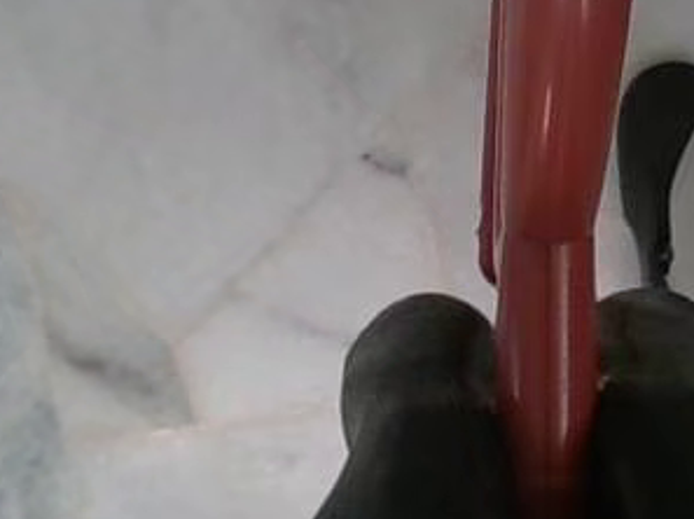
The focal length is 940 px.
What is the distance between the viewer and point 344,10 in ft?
1.96

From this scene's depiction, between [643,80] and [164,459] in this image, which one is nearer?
[643,80]

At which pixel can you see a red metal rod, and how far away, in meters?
(568, 24), 0.064 meters

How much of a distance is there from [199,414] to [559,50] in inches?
24.74

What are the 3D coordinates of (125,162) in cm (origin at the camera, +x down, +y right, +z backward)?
(-6.3, -14.3, -64.4)

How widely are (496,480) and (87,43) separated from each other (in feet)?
2.01

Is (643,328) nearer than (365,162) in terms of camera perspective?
Yes

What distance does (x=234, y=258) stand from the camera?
2.117 feet

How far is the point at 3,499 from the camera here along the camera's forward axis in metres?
0.71

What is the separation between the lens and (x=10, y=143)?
0.66 metres

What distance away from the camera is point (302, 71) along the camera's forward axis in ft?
2.00

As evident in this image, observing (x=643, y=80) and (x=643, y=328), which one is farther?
(x=643, y=80)

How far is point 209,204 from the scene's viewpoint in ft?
2.10

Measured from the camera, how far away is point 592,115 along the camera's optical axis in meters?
0.07

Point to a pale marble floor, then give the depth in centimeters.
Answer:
(10, 209), 67.1 centimeters

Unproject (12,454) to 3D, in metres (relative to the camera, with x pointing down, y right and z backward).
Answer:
(0.142, -0.239, -0.705)

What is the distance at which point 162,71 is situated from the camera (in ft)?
2.06

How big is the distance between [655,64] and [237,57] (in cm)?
26.1

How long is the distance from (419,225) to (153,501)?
0.28 metres
